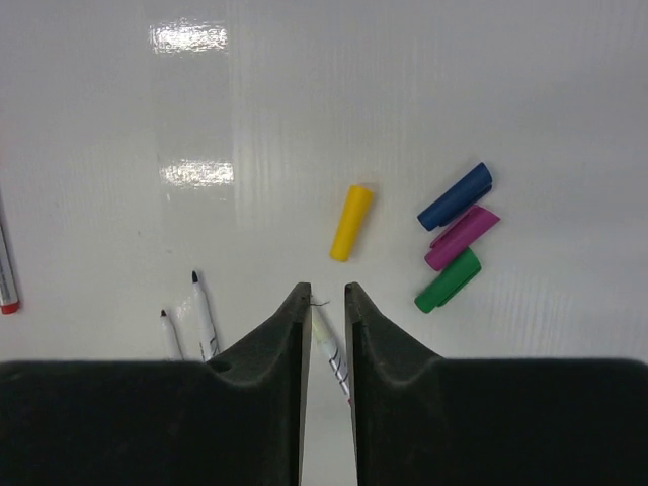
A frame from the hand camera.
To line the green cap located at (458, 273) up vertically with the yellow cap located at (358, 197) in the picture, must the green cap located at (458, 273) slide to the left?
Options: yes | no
yes
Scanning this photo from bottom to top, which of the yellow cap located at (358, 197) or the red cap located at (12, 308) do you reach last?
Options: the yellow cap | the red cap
the yellow cap
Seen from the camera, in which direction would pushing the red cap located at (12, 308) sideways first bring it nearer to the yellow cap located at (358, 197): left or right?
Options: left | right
right
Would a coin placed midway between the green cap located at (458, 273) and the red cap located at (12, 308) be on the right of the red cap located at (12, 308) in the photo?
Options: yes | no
yes
